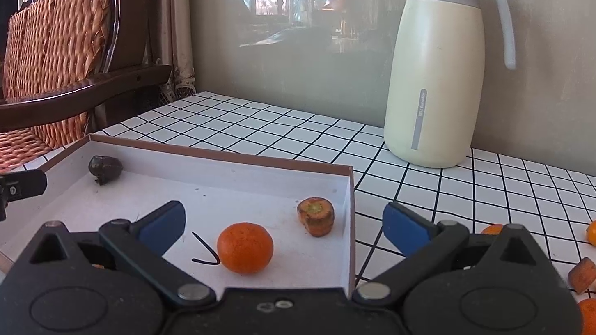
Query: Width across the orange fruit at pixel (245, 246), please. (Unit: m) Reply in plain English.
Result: The orange fruit at pixel (245, 246) measures 0.042 m across.
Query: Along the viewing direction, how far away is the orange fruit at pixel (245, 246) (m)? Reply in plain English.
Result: The range from the camera to the orange fruit at pixel (245, 246) is 0.210 m.
